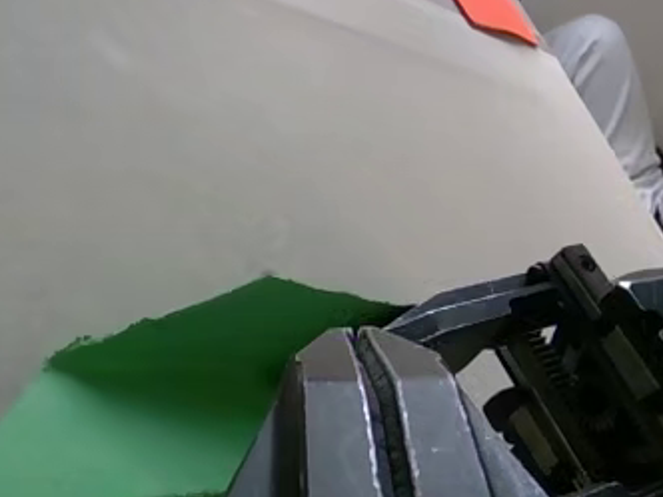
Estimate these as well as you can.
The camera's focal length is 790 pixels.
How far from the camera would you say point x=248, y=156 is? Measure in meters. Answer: Estimated at 0.280 m.
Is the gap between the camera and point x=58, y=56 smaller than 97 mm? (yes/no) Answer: no
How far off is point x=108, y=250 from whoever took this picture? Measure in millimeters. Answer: It's 207 mm away.
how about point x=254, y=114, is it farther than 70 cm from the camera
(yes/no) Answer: no
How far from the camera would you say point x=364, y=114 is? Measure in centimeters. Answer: 36.9 cm.
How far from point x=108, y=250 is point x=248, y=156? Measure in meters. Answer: Estimated: 0.085 m.
